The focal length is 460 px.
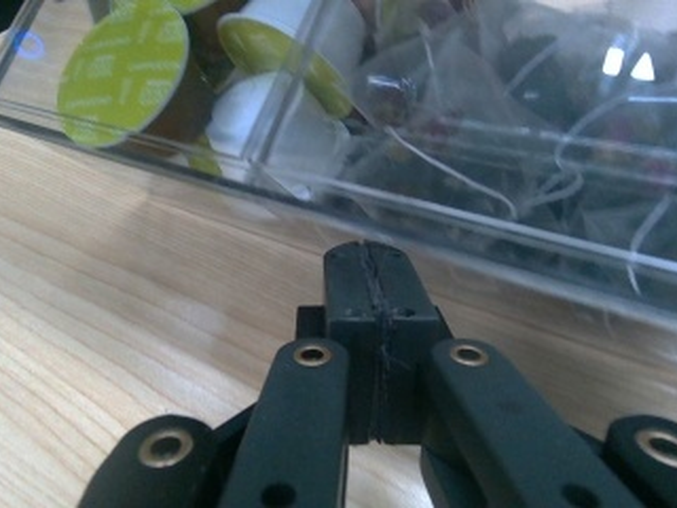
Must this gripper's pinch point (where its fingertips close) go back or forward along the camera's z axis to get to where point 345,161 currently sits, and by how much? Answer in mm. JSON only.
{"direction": "forward", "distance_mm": 42}

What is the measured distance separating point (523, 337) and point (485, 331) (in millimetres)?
13

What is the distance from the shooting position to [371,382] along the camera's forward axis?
0.081 metres

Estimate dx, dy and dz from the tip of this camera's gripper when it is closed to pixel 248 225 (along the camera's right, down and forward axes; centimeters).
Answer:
(-4.9, -2.0, 10.9)

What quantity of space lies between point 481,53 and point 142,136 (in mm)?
108

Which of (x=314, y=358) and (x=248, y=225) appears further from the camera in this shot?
(x=248, y=225)

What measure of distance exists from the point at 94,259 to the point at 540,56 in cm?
20.8

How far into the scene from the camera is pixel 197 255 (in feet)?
0.700

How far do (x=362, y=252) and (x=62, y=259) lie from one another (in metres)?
0.181

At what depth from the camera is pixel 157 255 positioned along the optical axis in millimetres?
217

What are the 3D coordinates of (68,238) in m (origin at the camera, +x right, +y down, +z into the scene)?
(-0.141, -0.008, 0.235)

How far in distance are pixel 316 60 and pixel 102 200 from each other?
167mm

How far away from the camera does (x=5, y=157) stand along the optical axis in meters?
0.298

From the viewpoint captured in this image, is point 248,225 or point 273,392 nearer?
point 273,392

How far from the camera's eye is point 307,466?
0.050 meters

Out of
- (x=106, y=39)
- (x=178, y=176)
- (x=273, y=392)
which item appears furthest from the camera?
(x=106, y=39)

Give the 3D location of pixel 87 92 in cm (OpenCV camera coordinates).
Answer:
(-8.1, -5.2, 14.5)

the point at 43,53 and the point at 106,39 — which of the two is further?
the point at 43,53

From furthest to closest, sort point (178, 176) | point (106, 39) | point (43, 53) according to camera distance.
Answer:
point (43, 53) → point (106, 39) → point (178, 176)

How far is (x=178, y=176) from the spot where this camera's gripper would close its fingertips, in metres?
0.059

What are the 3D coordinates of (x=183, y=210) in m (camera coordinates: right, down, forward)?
(-0.081, -0.023, 0.236)

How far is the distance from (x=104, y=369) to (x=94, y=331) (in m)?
0.022

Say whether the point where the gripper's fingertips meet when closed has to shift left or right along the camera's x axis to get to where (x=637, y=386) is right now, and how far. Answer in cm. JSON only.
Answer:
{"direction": "right", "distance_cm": 9.0}

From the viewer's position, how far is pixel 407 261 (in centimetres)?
10.8

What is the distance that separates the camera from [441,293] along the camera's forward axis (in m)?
0.180

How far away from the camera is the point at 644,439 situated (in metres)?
0.056

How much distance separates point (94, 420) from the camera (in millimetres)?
165
